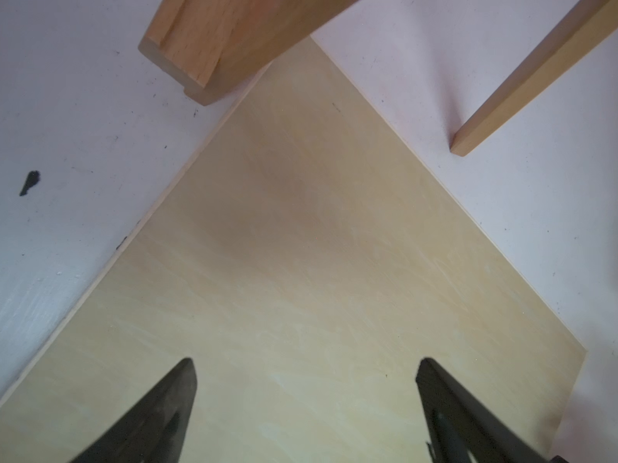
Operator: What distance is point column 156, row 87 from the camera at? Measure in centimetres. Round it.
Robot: Around 15 centimetres
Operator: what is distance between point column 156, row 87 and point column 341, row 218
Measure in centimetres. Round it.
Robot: Around 14 centimetres
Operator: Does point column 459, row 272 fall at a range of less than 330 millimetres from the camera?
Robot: Yes
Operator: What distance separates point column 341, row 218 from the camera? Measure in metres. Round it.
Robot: Around 0.19 metres
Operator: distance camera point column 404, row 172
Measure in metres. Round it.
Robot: Around 0.21 metres
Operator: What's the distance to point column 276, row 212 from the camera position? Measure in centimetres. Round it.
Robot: Around 17 centimetres
